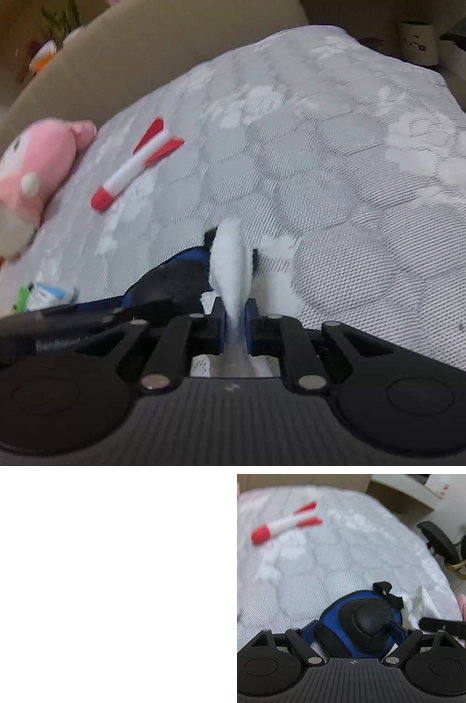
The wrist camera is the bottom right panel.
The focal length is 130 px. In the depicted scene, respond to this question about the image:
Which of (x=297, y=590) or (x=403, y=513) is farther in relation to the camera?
(x=403, y=513)

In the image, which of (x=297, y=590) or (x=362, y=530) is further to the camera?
(x=362, y=530)

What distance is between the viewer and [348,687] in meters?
0.044

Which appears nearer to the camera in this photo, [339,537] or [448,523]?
[339,537]

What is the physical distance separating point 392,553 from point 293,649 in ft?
0.978

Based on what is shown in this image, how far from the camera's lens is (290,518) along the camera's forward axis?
0.229 metres

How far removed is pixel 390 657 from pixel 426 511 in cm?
164.5

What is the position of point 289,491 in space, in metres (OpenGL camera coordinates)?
(-0.271, 0.424, -0.412)

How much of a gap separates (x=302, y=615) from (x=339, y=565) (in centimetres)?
10.9

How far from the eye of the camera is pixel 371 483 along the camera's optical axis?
107.8cm

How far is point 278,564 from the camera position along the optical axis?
19.1 cm

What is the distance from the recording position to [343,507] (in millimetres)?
406

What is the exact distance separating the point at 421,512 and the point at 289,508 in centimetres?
148.8

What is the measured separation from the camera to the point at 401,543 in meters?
0.355

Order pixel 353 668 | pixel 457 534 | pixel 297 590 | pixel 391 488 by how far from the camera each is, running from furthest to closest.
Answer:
pixel 391 488 > pixel 457 534 > pixel 297 590 > pixel 353 668

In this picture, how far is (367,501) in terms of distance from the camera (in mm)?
546

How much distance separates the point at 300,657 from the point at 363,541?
0.287 metres

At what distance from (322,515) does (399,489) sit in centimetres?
87.5

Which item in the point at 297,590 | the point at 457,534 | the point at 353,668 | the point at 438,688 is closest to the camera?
the point at 438,688

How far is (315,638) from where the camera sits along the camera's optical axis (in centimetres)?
13.6

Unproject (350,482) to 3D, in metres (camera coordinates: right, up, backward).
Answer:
(-0.012, 0.621, -0.585)

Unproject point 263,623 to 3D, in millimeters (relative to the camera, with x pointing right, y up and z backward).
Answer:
(-111, -43, -135)

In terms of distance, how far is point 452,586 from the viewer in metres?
0.939
